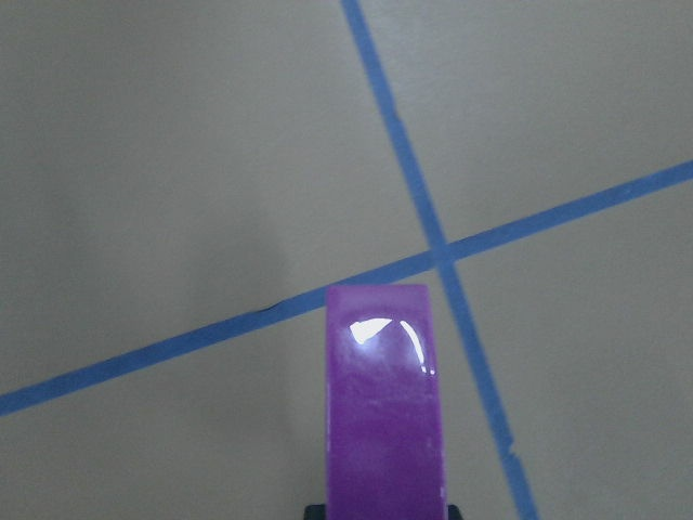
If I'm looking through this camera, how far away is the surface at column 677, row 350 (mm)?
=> It's roughly 263 mm from the lens.
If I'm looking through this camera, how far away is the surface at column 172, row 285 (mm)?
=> It's roughly 264 mm from the lens.
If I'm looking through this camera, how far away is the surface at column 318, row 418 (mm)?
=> It's roughly 254 mm from the lens.
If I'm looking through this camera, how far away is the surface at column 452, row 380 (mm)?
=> It's roughly 255 mm from the lens.
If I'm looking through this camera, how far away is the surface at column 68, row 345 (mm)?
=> It's roughly 258 mm from the lens.
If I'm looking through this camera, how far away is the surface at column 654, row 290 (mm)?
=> It's roughly 268 mm from the lens.
